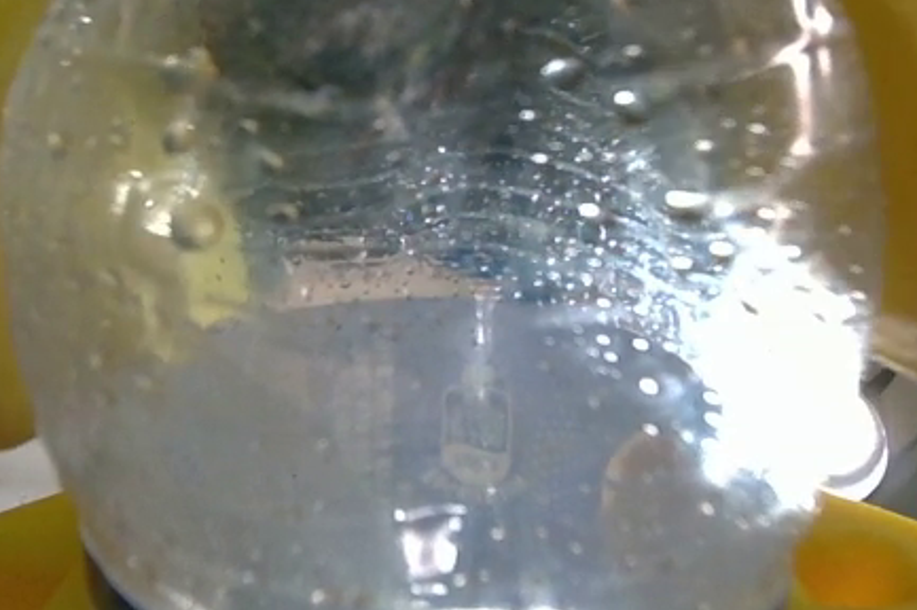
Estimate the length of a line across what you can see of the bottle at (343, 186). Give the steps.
Real span ≈ 5.6 cm
Endpoints: (1, 186), (875, 186)
Span in the image = 875 - 1 = 874 px
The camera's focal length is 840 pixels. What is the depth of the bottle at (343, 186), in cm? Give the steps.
Depth = focal length * real span / span in the image = 840 * 5.6 / 874 = 5.4 cm
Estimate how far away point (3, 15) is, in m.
0.066
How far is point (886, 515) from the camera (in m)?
0.072
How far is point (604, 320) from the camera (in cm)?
5.0
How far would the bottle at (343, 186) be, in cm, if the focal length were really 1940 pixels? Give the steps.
Depth = focal length * real span / span in the image = 1940 * 5.6 / 874 = 12.4 cm
